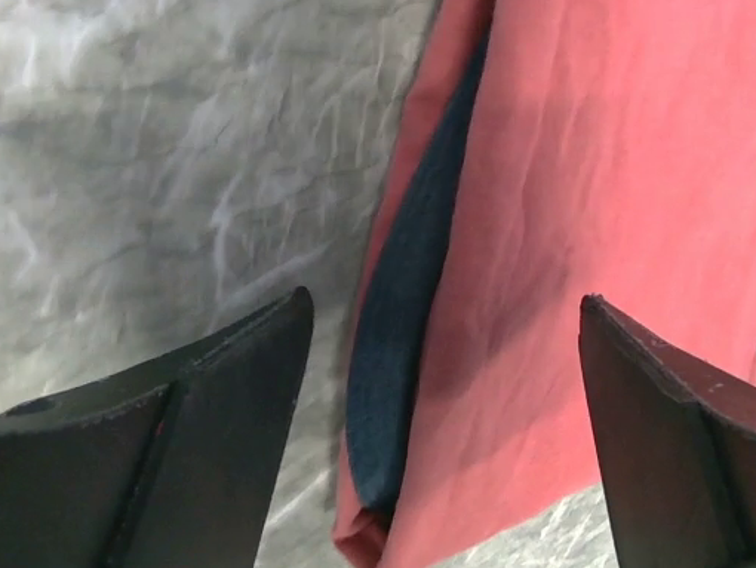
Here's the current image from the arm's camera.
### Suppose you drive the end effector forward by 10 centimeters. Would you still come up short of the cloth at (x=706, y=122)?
No

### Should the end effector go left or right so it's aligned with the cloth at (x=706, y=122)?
From the hand's current position, the cloth at (x=706, y=122) is to the right.

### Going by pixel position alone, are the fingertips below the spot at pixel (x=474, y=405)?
No.

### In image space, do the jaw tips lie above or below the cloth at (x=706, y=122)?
The jaw tips appear below the cloth at (x=706, y=122) in the camera image.

